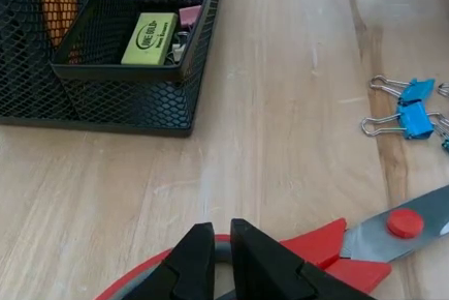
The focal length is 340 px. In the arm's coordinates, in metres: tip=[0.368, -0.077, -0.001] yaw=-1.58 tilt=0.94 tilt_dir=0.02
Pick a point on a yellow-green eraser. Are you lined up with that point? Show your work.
Yellow-green eraser: pixel (150, 36)
Going straight down, the gripper lands at: (218, 250)
Gap right in the picture ≈ -0.032 m
Gap up in the picture ≈ 0.124 m
Picture right, in the arm's axes = (cos(yaw), sin(yaw)) = (cos(-1.58), sin(-1.58)) = (-0.009, -1.000)
Picture up, in the arm's axes = (-sin(yaw), cos(yaw)) = (1.000, -0.009)
Move = gap right × picture right + gap up × picture up = -0.032 × (-0.009, -1.000) + 0.124 × (1.000, -0.009) = (0.124, 0.031) m
New position = tip + move = (0.368, -0.077) + (0.124, 0.031) = (0.492, -0.046) m
Length of the move = √(0.124² + 0.031²) = 0.128 m
Lined up (within 0.02 m)? 0.128 ≥ 0.02, so no
